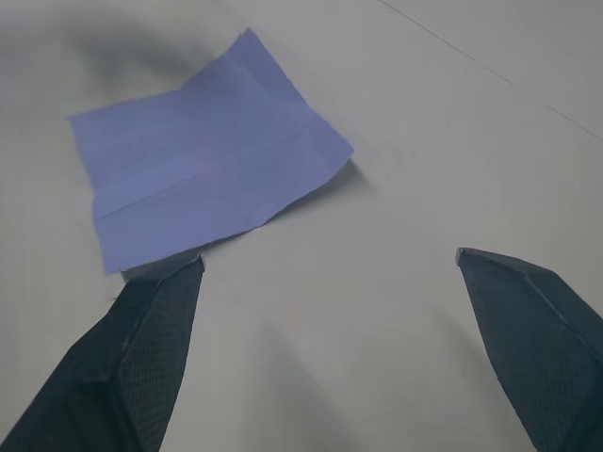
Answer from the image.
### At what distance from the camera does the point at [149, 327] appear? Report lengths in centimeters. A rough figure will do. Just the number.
6

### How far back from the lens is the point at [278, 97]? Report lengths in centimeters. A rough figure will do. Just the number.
23

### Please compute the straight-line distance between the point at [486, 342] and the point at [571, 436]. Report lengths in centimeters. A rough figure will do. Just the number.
3

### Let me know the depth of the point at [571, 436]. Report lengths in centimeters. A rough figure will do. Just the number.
6

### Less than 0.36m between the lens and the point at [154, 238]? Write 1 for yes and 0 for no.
1

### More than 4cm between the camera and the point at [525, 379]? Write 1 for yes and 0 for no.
1

